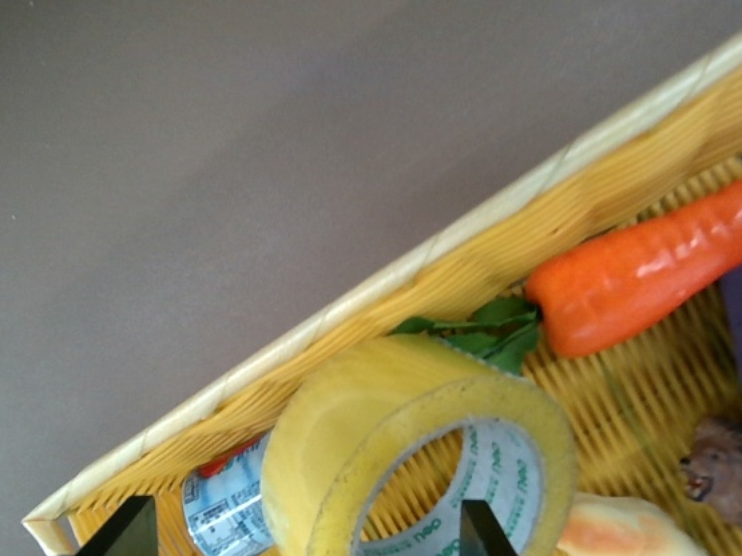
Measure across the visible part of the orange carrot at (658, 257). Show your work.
Actual size ~ 3.3 cm
Opposite edges: (644, 222), (678, 305)
Apparent size = sqrt((678 - 644)**2 + (305 - 222)**2) = 90 px
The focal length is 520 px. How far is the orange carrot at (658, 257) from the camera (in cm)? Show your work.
Depth = focal length * actual size / apparent size = 520 * 3.3 / 90 = 19.1 cm
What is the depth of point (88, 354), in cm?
26.9
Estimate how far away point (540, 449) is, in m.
0.185
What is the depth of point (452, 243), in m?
0.171
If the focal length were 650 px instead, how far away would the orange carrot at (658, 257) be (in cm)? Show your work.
Depth = focal length * actual size / apparent size = 650 * 3.3 / 90 = 23.8 cm
